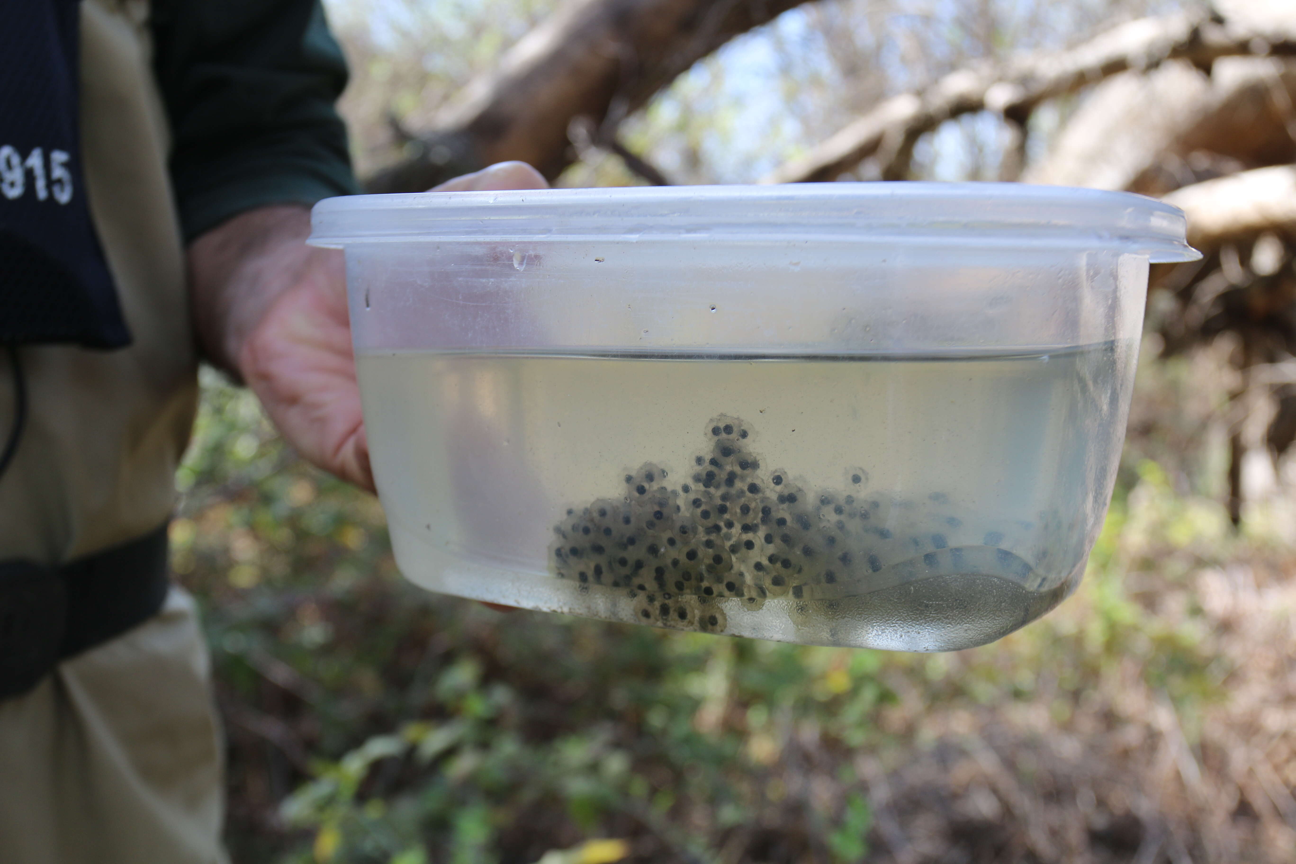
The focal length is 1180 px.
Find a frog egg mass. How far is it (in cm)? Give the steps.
Position in the image: (771, 547)
Edges: (554, 535), (1059, 527)
Apparent size = √((1059 − 554)² + (535 − 527)²) = 505 px
Physical size ≈ 12.6 cm
Depth = focal length × physical size ÷ apparent size = 1180 × 12.6 ÷ 505 = 29.4 cm
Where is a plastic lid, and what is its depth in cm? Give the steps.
Position in the image: (776, 215)
Edges: (316, 215), (1185, 222)
Apparent size = √((1185 − 316)² + (222 − 215)²) = 869 px
Physical size ≈ 20.2 cm
Depth = focal length × physical size ÷ apparent size = 1180 × 20.2 ÷ 869 = 27.4 cm
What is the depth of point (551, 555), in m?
0.321
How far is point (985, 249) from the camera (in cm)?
27.3
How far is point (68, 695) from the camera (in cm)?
38.0
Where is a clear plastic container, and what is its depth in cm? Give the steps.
Position in the image: (752, 397)
Edges: (363, 390), (1128, 403)
Apparent size = √((1128 − 363)² + (403 − 390)²) = 765 px
Physical size ≈ 18.8 cm
Depth = focal length × physical size ÷ apparent size = 1180 × 18.8 ÷ 765 = 29.0 cm
